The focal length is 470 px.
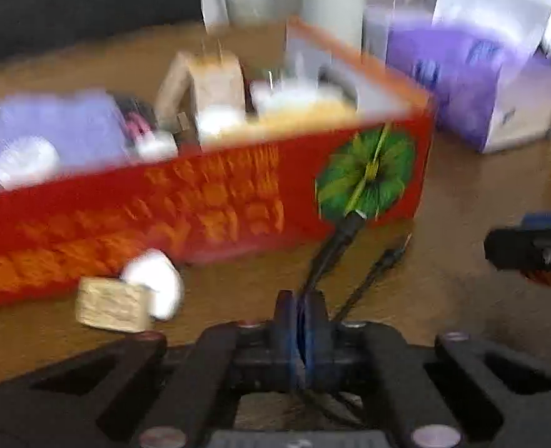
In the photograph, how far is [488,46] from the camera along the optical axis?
309 mm

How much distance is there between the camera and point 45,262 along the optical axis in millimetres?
198

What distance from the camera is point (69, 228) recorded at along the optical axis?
0.191 meters

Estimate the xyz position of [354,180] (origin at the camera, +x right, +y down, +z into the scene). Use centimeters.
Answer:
(3.9, -2.1, 22.7)

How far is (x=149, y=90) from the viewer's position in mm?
380

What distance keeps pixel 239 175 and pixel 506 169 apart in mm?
204

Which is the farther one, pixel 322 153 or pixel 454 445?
pixel 322 153

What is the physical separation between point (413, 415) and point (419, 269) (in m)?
0.168

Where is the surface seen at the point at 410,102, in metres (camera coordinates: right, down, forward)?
(0.072, -0.064, 0.237)

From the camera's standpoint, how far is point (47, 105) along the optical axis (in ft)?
0.910

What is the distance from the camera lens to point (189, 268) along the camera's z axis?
0.755 feet

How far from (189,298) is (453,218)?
6.11 inches

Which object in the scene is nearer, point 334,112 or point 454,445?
point 454,445

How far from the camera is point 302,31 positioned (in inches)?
14.25

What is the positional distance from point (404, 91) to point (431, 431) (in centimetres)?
21.0

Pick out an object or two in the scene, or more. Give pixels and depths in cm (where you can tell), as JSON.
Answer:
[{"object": "black cable", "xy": [336, 243]}, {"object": "red cardboard box", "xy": [104, 243], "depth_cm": 20.2}]

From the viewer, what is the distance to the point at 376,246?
9.50 inches
